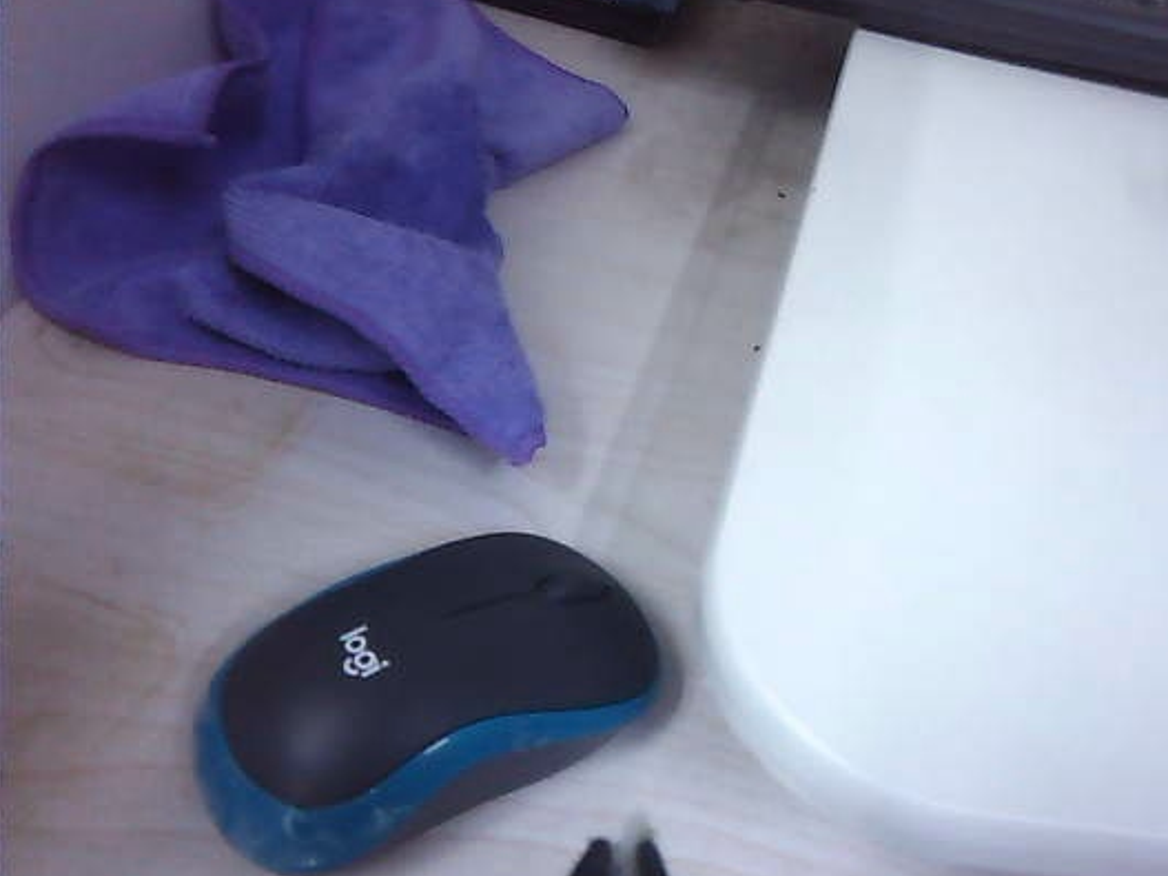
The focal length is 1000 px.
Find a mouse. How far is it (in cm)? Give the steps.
Pixel: (431, 697)
Edges: (364, 573), (473, 806)
Apparent size = √((473 − 364)² + (806 − 573)²) = 257 px
Physical size ≈ 5.5 cm
Distance from the camera = focal length × physical size ÷ apparent size = 1000 × 5.5 ÷ 257 = 21.4 cm
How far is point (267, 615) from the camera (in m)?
0.243
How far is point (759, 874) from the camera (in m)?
0.216
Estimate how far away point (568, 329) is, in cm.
33.2
